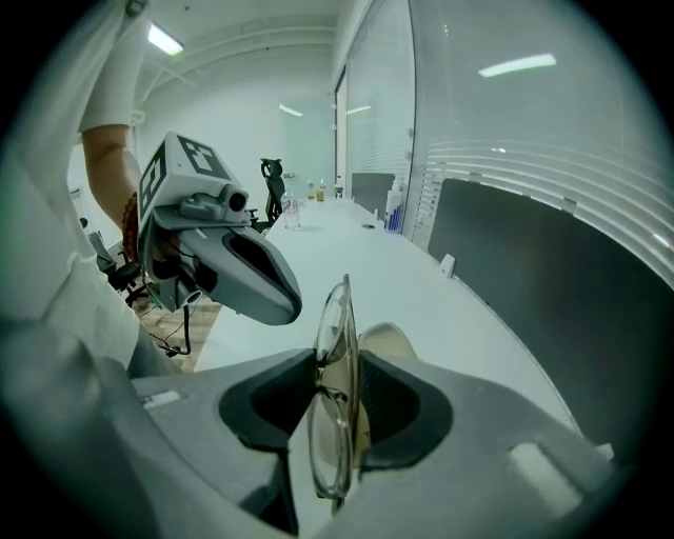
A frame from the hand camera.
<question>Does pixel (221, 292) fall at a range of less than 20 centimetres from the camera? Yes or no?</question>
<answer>yes</answer>
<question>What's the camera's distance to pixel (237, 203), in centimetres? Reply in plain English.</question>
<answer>In this image, the depth of pixel (237, 203) is roughly 12 centimetres.</answer>
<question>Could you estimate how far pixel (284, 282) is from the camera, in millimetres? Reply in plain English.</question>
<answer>Along the camera's viewing axis, pixel (284, 282) is 118 millimetres out.</answer>
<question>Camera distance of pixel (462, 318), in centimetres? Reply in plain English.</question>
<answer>The distance between the lens and pixel (462, 318) is 29 centimetres.</answer>
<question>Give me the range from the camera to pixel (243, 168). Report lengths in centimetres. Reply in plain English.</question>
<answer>From where the picture was taken, pixel (243, 168) is about 201 centimetres away.</answer>
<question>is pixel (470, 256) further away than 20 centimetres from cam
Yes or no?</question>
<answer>yes</answer>
